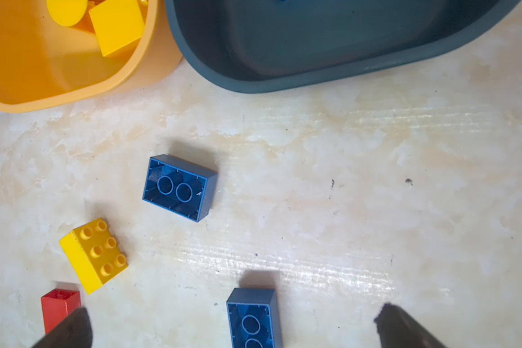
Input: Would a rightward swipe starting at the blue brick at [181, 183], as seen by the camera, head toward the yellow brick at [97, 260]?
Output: no
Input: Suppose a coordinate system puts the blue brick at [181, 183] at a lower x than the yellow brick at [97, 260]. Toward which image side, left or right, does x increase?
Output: left
